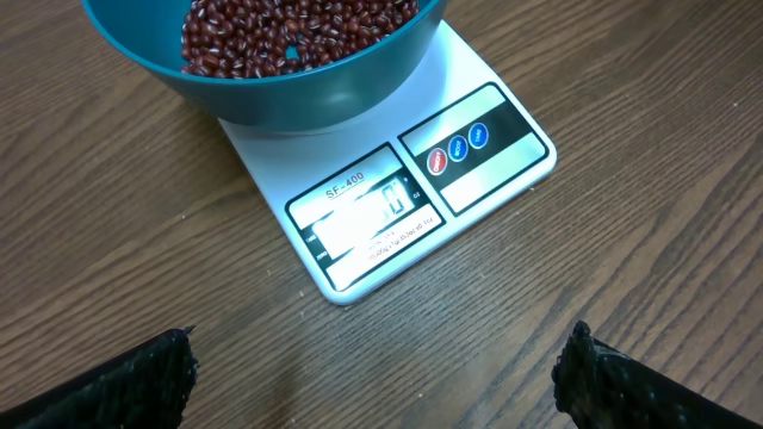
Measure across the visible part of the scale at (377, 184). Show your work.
True size ~ 15.0 cm
Opposite edges: (277, 219), (499, 80)
Apparent size = sqrt((499 - 277)**2 + (219 - 80)**2) = 262 px
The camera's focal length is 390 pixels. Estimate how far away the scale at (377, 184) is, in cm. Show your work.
Distance from the camera = focal length * true size / apparent size = 390 * 15.0 / 262 = 22.3 cm
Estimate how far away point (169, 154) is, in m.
0.246
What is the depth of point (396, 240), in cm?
20.1
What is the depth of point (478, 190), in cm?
21.0
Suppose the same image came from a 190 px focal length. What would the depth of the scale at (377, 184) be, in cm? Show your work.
Distance from the camera = focal length * true size / apparent size = 190 * 15.0 / 262 = 10.9 cm
